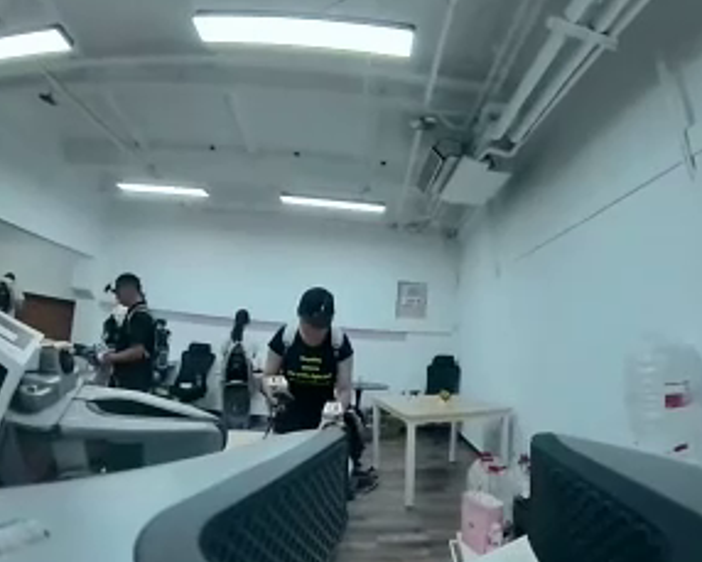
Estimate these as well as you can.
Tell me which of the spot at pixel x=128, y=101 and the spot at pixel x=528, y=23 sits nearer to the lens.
the spot at pixel x=528, y=23
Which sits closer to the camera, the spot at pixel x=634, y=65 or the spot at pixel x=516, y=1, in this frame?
Pretty sure it's the spot at pixel x=634, y=65.
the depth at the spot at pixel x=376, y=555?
Maybe 2.03 metres.
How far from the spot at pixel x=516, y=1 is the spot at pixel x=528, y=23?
Estimated: 0.41 metres.
